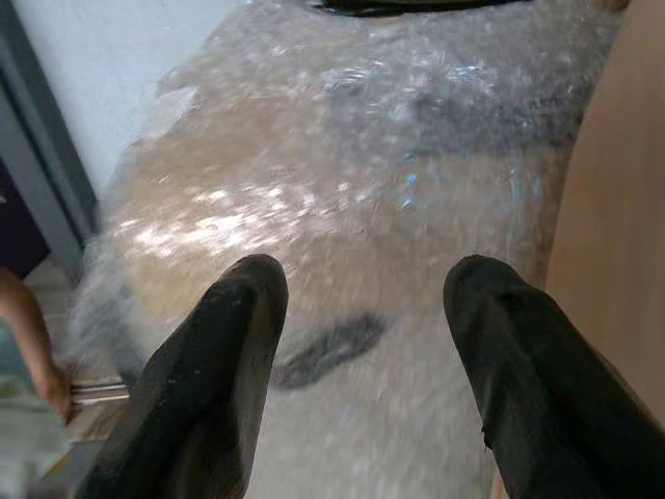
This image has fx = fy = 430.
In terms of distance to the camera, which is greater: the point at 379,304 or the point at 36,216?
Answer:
the point at 36,216
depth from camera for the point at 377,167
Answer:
6.5 inches from the camera.
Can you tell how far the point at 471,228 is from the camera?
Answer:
I'd say 6.5 inches.
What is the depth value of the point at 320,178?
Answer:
6.6 inches.
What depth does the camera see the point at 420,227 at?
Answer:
Close to 6.6 inches.
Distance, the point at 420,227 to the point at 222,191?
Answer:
Just about 3.2 inches.
